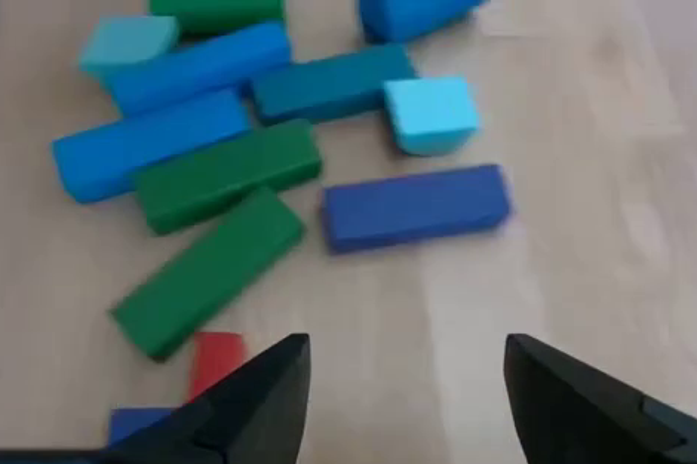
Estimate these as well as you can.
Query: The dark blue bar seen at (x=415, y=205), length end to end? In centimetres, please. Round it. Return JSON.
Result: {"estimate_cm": 8}
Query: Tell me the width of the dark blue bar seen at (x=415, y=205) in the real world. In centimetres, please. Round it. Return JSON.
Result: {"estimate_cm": 3}
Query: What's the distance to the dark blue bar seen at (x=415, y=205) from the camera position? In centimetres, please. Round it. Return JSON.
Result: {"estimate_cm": 19}
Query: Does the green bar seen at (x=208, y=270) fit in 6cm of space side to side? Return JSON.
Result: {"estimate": true}
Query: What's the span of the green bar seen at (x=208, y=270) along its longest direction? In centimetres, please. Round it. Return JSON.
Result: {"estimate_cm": 7}
